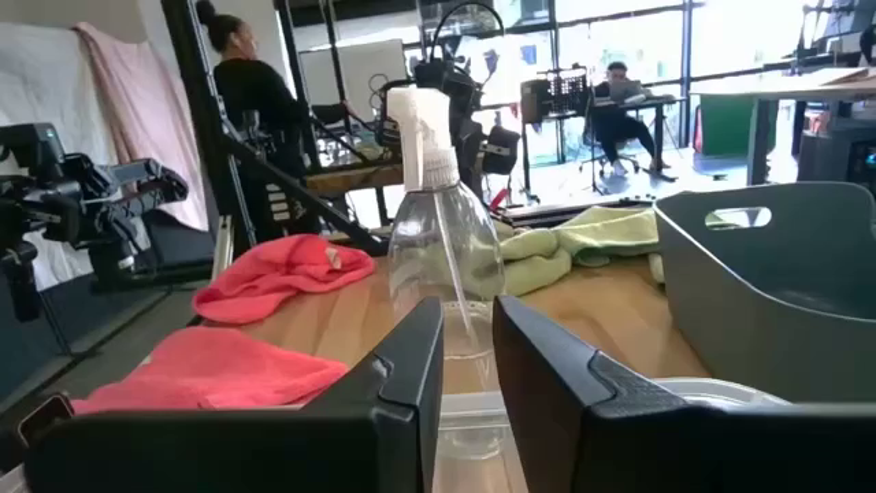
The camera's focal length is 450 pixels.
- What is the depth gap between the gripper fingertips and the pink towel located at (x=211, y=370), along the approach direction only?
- 275 millimetres
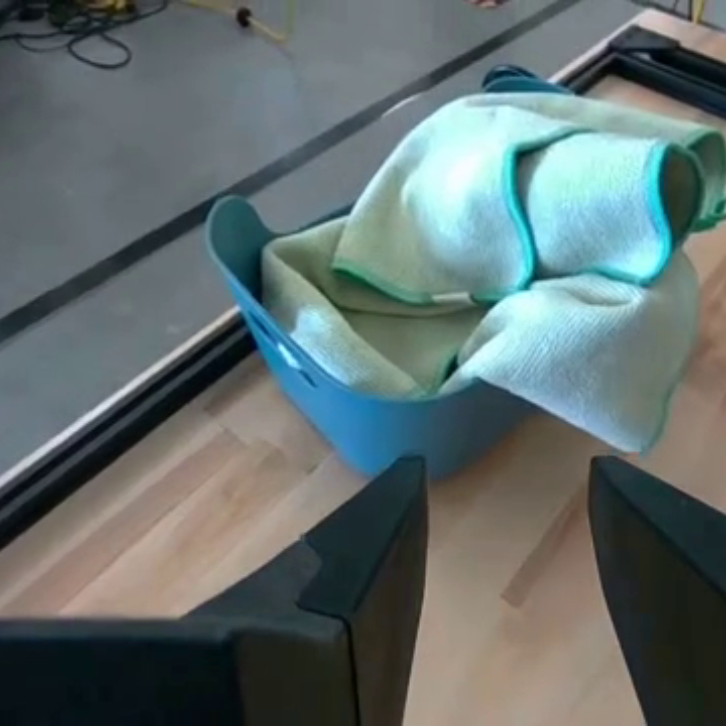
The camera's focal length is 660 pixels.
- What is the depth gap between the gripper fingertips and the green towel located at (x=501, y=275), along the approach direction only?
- 255 millimetres
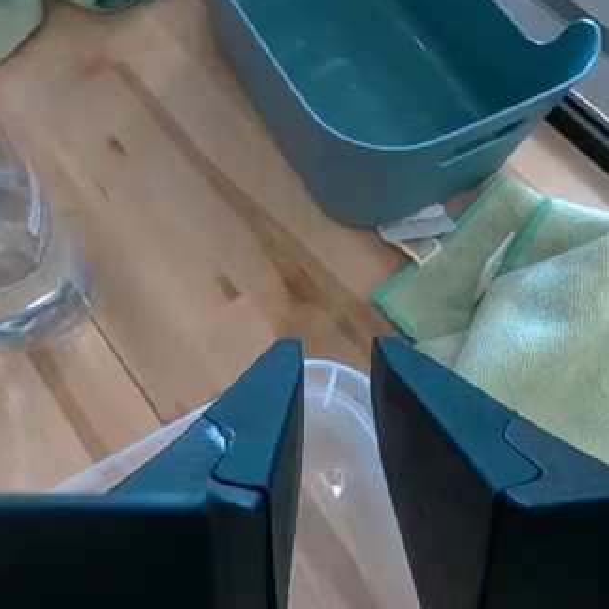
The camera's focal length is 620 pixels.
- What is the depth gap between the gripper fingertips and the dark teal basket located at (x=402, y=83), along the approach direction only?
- 402 millimetres
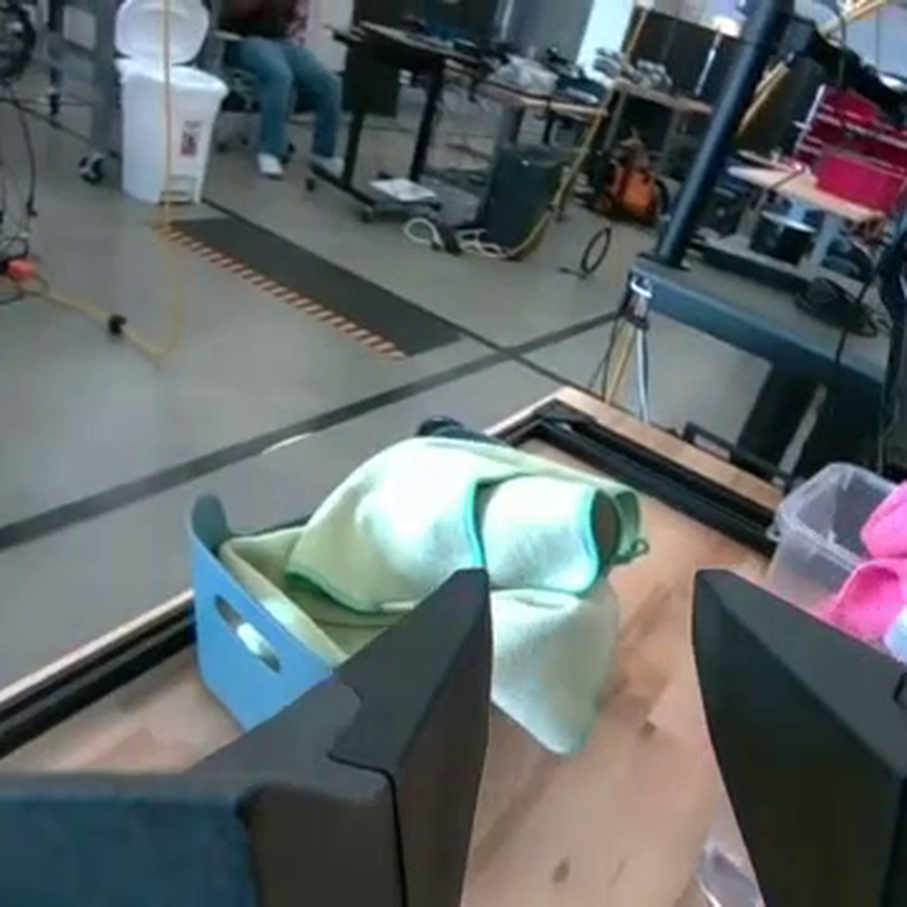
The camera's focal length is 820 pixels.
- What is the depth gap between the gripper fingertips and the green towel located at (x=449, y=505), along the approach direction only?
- 361 millimetres
